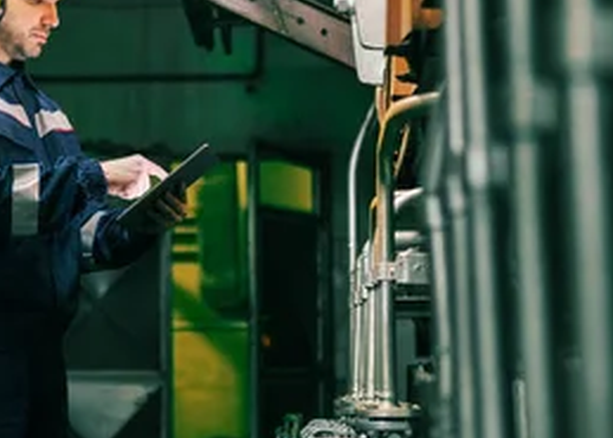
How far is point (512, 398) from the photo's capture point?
0.94 metres

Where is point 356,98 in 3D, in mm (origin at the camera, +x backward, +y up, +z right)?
(-6725, 655, 270)

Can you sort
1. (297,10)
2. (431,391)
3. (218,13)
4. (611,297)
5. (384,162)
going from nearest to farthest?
(611,297) → (431,391) → (384,162) → (297,10) → (218,13)

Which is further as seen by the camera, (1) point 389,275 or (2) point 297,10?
(2) point 297,10

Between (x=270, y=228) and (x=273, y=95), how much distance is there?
0.76 metres

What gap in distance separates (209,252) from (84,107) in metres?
1.05

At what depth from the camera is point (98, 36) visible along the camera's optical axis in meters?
6.80

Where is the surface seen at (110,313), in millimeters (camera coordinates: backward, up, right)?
(-6561, -507, -1050)

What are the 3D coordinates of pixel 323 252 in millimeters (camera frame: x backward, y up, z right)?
(-6652, -180, 89)

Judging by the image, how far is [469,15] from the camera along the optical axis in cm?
99

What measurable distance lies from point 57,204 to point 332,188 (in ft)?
14.2

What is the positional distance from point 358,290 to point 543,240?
2.51 m

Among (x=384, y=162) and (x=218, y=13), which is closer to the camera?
(x=384, y=162)

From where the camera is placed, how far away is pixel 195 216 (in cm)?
672

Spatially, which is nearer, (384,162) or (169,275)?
(384,162)

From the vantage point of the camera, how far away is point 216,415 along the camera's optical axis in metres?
6.70

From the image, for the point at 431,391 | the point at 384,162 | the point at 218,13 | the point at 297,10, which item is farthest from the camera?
the point at 218,13

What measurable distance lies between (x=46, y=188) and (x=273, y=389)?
4.10 meters

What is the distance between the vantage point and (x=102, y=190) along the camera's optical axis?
2791 millimetres

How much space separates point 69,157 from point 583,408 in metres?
2.05

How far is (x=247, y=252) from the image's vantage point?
21.6 feet

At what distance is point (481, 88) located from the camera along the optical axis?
955 millimetres

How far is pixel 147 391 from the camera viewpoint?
21.1 ft
